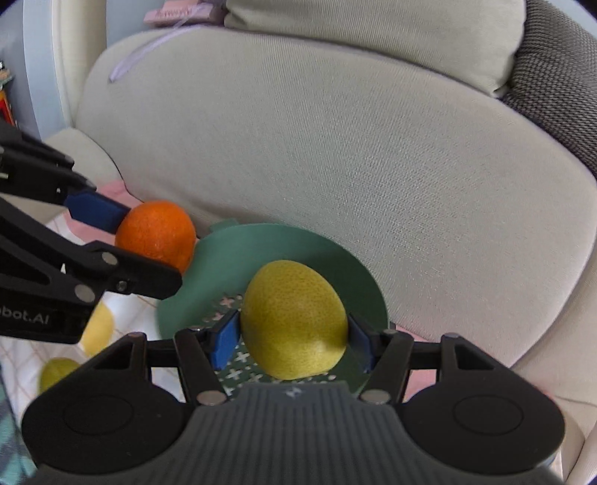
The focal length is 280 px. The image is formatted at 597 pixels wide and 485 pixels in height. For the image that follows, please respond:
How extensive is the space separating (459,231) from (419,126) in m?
0.12

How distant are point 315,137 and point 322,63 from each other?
9.3 cm

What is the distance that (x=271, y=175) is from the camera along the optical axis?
12.51 inches

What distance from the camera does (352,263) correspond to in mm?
281

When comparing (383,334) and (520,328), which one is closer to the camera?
(383,334)

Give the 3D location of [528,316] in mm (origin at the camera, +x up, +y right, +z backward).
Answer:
(-84, 297, -259)

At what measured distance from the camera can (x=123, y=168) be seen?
1.414 ft

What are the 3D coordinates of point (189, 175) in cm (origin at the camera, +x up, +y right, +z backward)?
(10.6, -15.2, -36.3)

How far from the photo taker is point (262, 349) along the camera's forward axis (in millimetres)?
119

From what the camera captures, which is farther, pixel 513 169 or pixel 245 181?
pixel 245 181

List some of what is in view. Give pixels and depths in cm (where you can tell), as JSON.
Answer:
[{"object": "yellow-green pear", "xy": [293, 318], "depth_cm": 11.6}, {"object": "cloth", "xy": [123, 309], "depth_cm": 27.6}, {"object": "green fruit", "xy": [56, 373]}]

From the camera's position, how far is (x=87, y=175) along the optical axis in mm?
399

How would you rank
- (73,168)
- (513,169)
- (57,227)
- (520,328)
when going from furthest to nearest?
(73,168) > (57,227) > (520,328) > (513,169)

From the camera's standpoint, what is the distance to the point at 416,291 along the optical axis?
1.008 ft

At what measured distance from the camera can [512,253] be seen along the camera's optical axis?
0.807 feet

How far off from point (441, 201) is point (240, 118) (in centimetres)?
25.0

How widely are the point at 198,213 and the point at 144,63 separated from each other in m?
0.28

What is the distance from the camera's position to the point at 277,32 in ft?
0.93
